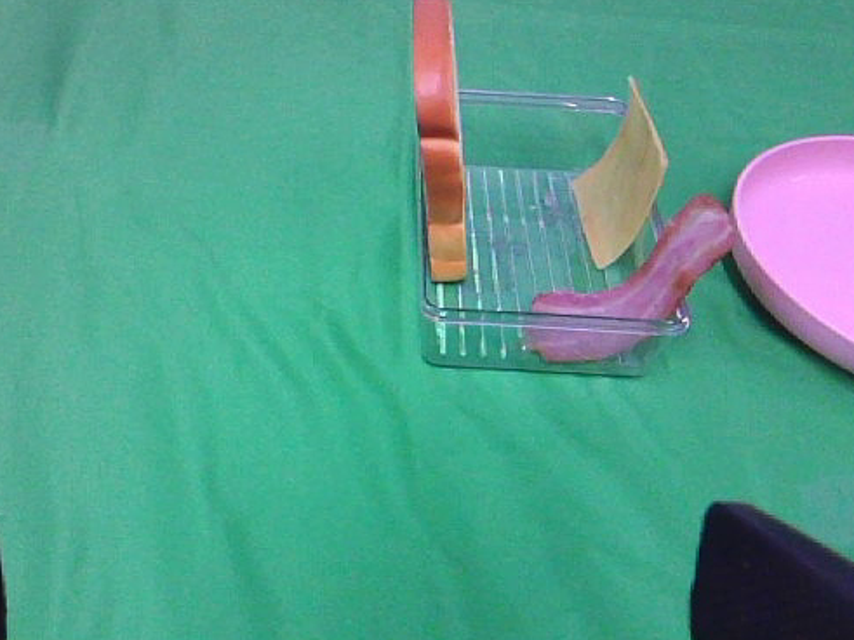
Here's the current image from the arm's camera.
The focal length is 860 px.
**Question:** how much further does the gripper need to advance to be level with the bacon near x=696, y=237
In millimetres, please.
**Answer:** 317 mm

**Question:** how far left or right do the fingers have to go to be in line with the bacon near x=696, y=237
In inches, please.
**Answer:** 7.0 in right

